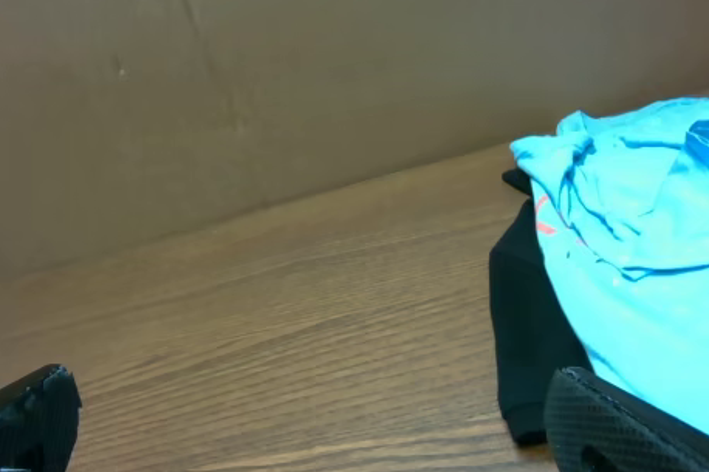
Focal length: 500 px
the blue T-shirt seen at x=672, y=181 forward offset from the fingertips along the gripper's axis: 0.287m.
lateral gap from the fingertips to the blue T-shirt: 0.275m right.
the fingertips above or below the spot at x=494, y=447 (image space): Above.
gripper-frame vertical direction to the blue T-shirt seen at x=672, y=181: Down.
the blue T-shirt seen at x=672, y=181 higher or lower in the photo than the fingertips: Higher.
